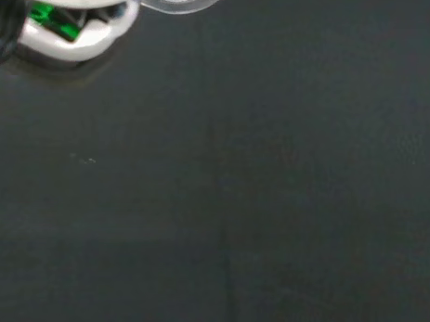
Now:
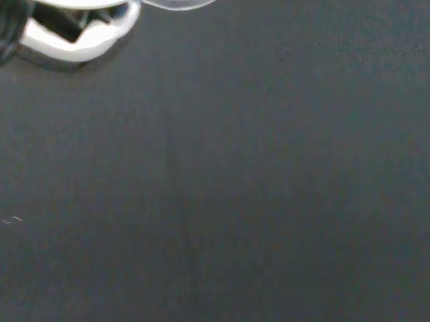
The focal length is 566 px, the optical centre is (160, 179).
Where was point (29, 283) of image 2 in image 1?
[100, 207]
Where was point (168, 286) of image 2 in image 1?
[205, 222]
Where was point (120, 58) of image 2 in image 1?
[174, 49]
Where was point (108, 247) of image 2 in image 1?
[160, 188]
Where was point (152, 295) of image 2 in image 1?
[193, 227]
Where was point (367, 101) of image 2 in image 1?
[366, 103]
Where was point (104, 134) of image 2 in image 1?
[160, 104]
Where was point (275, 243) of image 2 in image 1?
[289, 201]
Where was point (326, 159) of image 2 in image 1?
[332, 143]
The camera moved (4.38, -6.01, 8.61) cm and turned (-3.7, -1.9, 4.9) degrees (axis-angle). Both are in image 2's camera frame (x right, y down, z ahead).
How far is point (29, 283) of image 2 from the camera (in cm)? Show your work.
Match in image 1: (100, 207)
Lens distortion: small
With the camera's turn undone = (100, 207) rotated by (3.7, 1.9, -4.9) degrees = (120, 175)
Shift in y = 175 - 283 = -108 px
Pixels from centre = 175 - 179 = -4 px
Depth = (focal length * move down - pixels from centre * move ahead) / shift = (566 * (-6.01) - (-4) * 8.61) / (-108) = (-3401.66 - (-34.44)) / (-108) = -3367.22 / (-108) = 31.2 cm
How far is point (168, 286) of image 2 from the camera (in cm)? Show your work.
Match in image 1: (205, 222)
Lens distortion: small
With the camera's turn undone = (205, 222) rotated by (3.7, 1.9, -4.9) degrees = (226, 181)
Shift in y = 181 - 286 = -105 px
Pixels from centre = 181 - 179 = 2 px
Depth = (focal length * move down - pixels from centre * move ahead) / shift = (566 * (-6.01) - 2 * 8.61) / (-105) = (-3401.66 - 17.22) / (-105) = -3418.88 / (-105) = 32.6 cm
